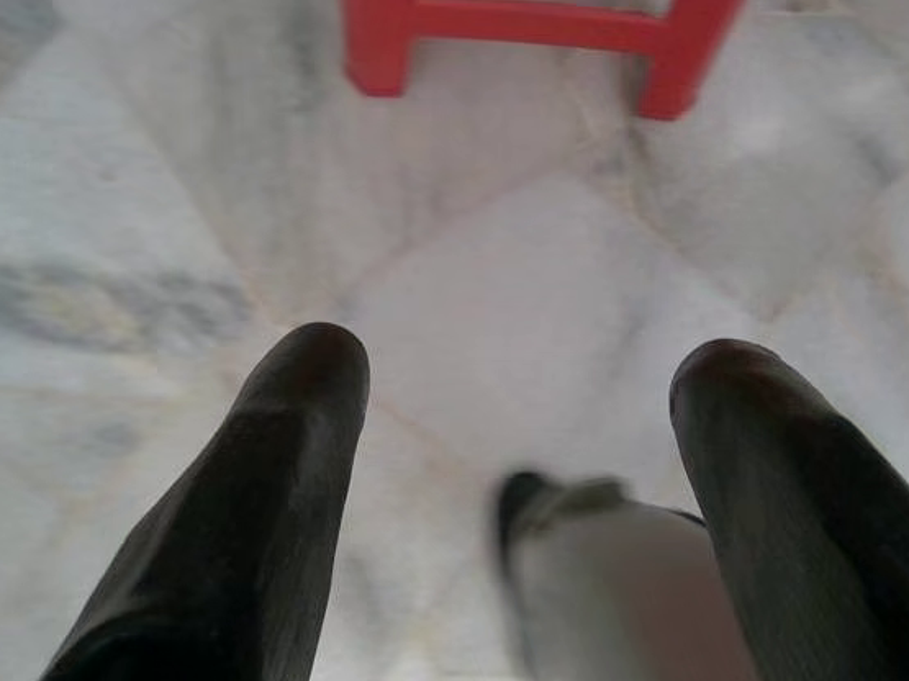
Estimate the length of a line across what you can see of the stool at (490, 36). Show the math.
Actual size ≈ 30.8 cm
Edges: (346, 36), (723, 36)
Size in pixels = 723 - 346 = 377 px
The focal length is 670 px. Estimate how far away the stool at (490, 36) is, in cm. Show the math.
Distance from the camera = focal length × actual size / size in pixels = 670 × 30.8 / 377 = 54.7 cm
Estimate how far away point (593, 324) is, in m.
0.643
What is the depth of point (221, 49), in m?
0.653
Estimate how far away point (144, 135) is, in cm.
64.4
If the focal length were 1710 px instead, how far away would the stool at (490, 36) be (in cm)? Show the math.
Distance from the camera = focal length × actual size / size in pixels = 1710 × 30.8 / 377 = 139.7 cm
